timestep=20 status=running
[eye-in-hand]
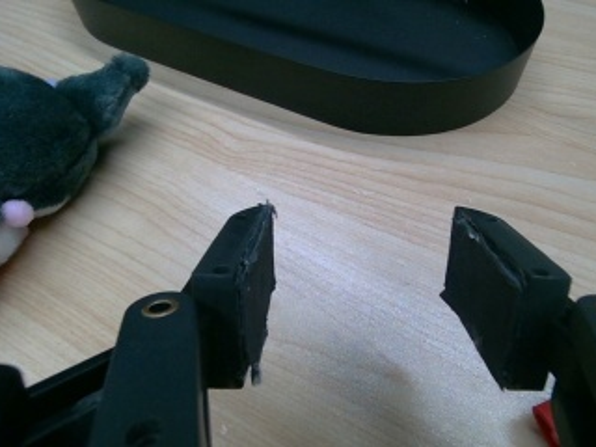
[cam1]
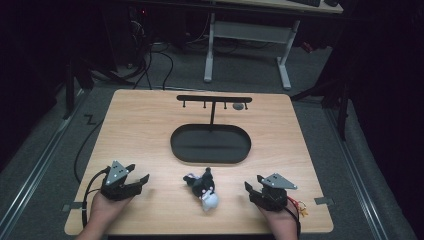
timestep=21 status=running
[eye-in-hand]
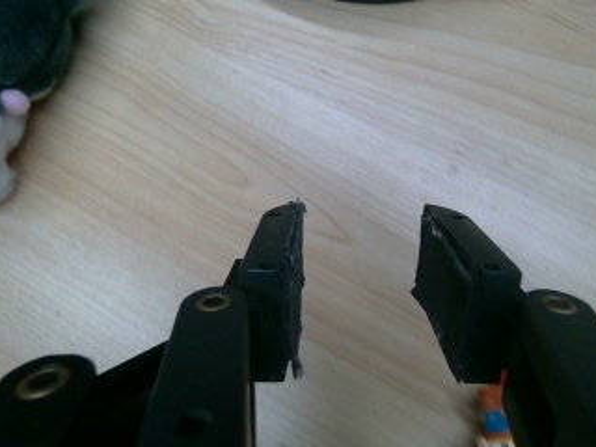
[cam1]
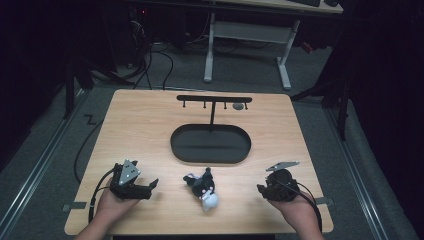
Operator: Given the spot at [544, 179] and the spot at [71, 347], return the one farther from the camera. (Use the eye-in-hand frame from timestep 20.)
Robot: the spot at [544, 179]
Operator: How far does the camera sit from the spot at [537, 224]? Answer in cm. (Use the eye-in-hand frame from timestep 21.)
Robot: 15.7 cm
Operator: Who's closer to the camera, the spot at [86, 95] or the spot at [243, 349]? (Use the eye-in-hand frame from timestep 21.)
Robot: the spot at [243, 349]
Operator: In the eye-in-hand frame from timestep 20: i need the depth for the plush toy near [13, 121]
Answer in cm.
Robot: 14.8 cm
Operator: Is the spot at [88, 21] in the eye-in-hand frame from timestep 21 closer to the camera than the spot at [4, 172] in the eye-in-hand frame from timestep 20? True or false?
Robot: false
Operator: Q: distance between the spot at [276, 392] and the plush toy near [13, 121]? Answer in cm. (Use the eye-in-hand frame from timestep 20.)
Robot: 12.9 cm
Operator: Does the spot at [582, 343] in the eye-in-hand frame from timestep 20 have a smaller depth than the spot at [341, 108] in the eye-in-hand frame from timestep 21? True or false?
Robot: true
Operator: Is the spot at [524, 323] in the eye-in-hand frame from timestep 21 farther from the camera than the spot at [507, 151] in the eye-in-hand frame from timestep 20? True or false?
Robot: false
